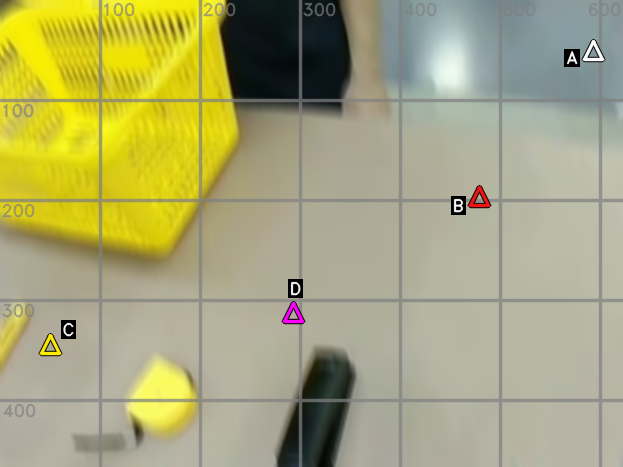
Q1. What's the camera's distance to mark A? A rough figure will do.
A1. Mark A appears at a camera distance of 218 centimeters.

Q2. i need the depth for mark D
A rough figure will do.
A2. The image puts mark D at a depth of 64 centimeters.

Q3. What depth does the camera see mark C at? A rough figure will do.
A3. In camera coordinates, mark C has a depth of 70 centimeters.

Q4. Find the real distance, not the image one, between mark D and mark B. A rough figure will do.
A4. Mark B lies at a distance from mark D of about 22 centimeters.

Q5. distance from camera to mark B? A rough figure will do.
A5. The z-distance from the camera to mark B is 68 centimeters.

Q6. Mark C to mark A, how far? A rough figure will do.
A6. A straight line from mark C to mark A would be 207 centimeters long.

